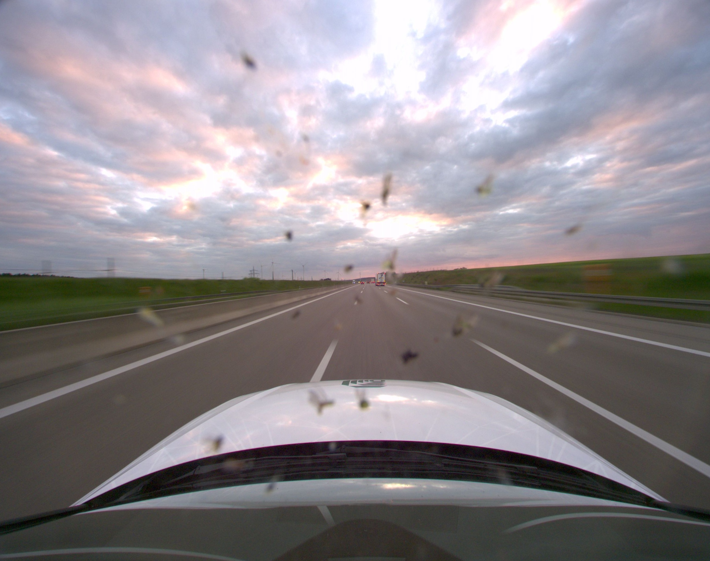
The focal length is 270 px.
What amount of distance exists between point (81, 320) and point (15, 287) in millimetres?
28831

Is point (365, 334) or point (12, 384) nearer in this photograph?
point (12, 384)

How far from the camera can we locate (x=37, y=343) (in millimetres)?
4625

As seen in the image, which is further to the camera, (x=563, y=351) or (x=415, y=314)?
(x=415, y=314)

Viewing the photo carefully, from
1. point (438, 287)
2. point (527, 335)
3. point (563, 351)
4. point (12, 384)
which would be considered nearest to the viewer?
point (12, 384)

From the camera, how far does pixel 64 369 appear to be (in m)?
4.86

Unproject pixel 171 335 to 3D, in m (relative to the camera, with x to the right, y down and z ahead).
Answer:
(-5.36, 1.59, 7.56)

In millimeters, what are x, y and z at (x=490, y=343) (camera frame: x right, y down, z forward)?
(3092, 1498, 6278)

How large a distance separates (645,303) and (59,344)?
1671cm

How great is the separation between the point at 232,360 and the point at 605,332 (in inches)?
373

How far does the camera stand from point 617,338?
6458mm

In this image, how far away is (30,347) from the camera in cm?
452

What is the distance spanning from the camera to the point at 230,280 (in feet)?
199

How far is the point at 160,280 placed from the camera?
4019 cm

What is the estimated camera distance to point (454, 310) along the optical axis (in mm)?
13182

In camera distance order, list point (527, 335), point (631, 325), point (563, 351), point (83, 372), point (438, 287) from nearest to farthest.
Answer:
point (83, 372) → point (563, 351) → point (527, 335) → point (631, 325) → point (438, 287)

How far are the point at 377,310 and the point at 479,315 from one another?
4.86 m

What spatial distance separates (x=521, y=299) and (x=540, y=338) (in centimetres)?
1244

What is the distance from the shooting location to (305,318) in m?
11.2

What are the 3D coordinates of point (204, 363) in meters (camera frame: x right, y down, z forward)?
(-2.97, 1.60, 5.09)

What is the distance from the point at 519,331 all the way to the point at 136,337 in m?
10.0

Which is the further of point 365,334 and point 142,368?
point 365,334

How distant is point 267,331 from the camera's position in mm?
8217
